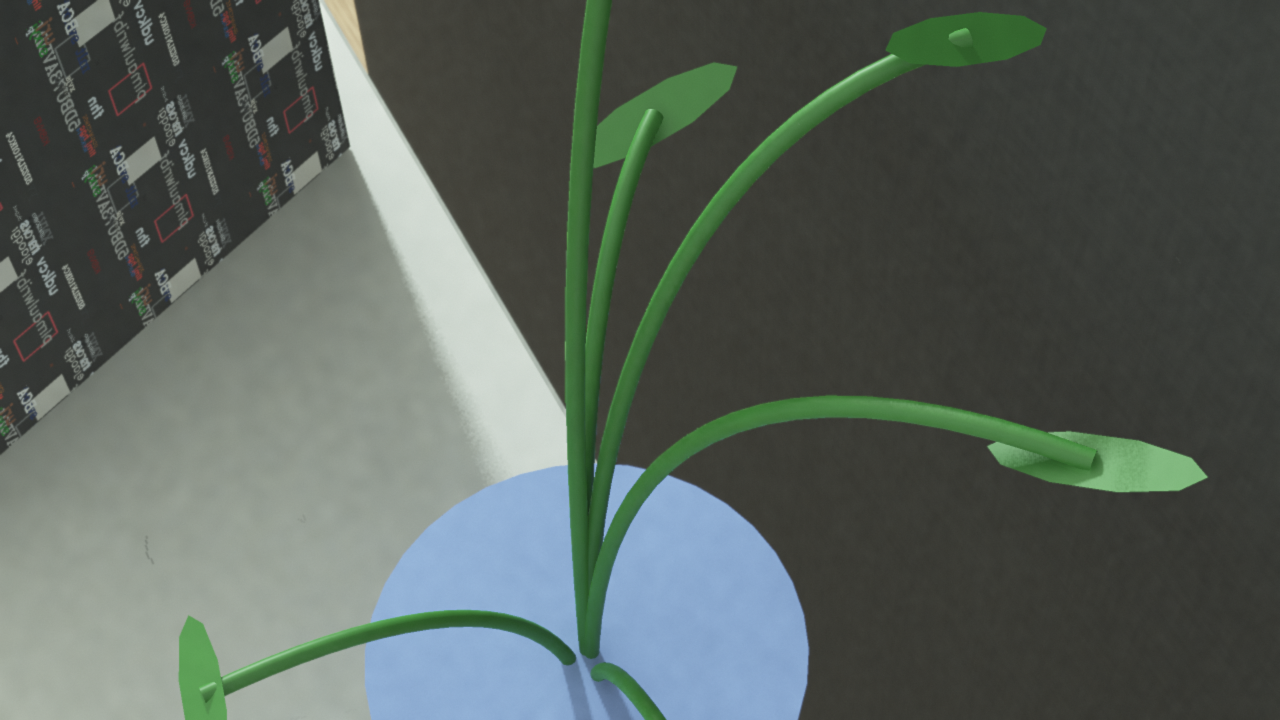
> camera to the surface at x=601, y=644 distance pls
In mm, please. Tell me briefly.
Around 479 millimetres.
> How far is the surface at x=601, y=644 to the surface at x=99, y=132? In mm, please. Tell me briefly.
Best guess: 240 millimetres.
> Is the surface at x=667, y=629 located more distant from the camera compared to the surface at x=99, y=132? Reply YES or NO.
NO
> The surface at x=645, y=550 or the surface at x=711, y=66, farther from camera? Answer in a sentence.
The surface at x=645, y=550 sits farther back.
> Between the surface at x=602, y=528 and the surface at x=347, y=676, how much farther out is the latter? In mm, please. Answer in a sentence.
The surface at x=347, y=676 is 152 millimetres farther back.
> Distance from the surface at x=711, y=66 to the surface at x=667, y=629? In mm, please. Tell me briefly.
About 152 millimetres apart.
